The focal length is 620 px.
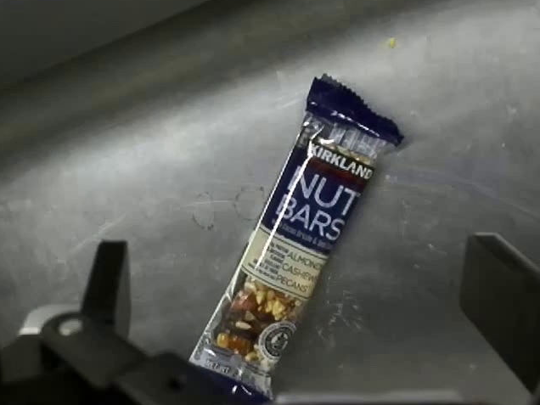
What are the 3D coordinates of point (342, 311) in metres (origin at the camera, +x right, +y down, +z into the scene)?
(0.034, 0.053, 0.309)

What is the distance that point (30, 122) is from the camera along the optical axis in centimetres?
29.7

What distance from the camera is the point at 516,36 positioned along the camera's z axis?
28.8 cm

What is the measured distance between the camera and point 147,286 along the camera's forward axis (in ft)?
1.03

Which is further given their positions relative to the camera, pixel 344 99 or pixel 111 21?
pixel 344 99

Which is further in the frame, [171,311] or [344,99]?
[171,311]

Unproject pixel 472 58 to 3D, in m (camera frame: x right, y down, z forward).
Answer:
(0.089, -0.064, 0.291)

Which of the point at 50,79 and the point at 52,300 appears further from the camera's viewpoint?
the point at 52,300

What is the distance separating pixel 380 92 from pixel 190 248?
117 millimetres

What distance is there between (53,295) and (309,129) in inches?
6.17

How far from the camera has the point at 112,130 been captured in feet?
0.99

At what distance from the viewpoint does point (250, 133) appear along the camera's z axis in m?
0.30

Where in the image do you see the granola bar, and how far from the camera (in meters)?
(293, 249), 0.288 meters

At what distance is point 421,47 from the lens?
11.47 inches

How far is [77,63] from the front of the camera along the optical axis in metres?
0.28

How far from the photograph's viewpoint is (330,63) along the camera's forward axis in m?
0.29

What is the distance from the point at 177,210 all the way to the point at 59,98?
81 millimetres

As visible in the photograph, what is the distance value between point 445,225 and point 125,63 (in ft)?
0.55
